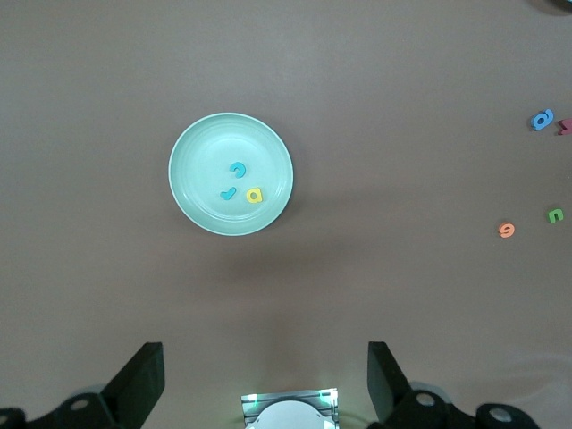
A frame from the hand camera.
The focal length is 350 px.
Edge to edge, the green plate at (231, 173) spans 20 centimeters.
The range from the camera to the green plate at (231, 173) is 57 centimeters.
